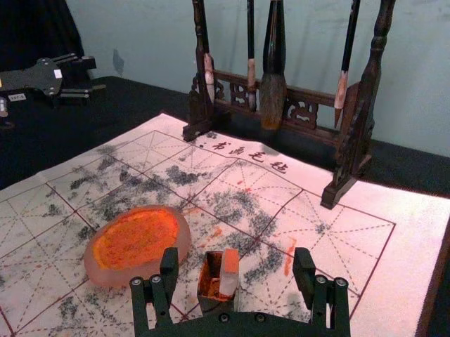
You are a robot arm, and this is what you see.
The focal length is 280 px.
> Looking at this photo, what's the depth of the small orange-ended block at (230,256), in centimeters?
About 17.3 cm.
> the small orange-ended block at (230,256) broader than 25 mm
No.
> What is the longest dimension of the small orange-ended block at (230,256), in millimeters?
About 31 mm.
